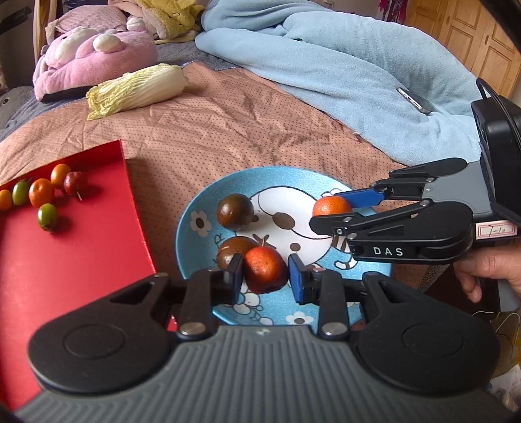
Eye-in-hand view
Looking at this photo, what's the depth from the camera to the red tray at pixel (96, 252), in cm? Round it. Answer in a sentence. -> The red tray at pixel (96, 252) is at a depth of 19 centimeters.
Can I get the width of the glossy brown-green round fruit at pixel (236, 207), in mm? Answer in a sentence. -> The width of the glossy brown-green round fruit at pixel (236, 207) is 36 millimeters.
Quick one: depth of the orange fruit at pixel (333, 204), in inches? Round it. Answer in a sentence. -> In camera coordinates, the orange fruit at pixel (333, 204) has a depth of 9 inches.
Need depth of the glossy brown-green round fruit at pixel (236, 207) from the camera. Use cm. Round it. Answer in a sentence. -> The z-distance from the camera to the glossy brown-green round fruit at pixel (236, 207) is 23 centimeters.
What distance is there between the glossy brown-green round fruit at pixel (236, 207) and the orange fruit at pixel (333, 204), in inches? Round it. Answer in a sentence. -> The estimated distance from the orange fruit at pixel (333, 204) to the glossy brown-green round fruit at pixel (236, 207) is 4 inches.
